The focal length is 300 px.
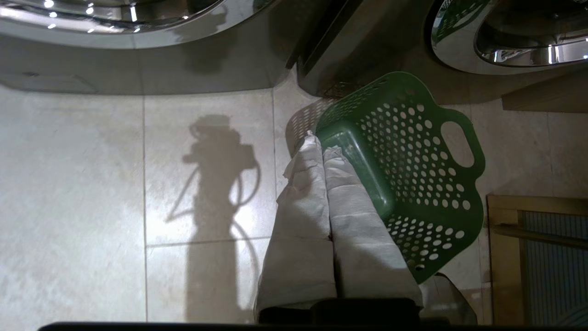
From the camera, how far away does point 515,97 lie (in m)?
0.953

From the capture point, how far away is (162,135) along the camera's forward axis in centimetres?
75.9

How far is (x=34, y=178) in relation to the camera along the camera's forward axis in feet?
2.250

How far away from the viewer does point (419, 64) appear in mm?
615

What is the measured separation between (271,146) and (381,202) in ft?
1.175

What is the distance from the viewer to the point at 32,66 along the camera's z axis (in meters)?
0.536

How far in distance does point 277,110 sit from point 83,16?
479mm

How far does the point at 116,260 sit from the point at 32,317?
8.01 inches

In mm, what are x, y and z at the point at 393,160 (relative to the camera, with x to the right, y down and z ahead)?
(268, -23, 796)

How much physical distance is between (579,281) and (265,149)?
2.802ft

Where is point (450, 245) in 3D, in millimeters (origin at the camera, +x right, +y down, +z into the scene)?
(323, 155, 607)

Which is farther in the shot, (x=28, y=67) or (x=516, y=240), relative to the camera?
(x=516, y=240)

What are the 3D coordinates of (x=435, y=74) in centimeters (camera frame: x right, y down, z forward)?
(32.2, -21.4, 67.0)

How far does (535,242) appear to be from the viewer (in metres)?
0.825

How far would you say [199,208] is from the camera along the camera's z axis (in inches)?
30.31

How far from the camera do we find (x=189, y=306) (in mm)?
745

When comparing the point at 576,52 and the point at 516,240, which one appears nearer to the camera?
the point at 576,52

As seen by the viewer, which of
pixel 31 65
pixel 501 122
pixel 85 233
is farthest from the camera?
pixel 501 122

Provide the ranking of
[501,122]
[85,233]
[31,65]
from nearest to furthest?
1. [31,65]
2. [85,233]
3. [501,122]

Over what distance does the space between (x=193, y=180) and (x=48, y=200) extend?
0.324 metres

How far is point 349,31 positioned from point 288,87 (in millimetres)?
332

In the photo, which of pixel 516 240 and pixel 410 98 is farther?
pixel 516 240

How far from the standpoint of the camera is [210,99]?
79.2cm
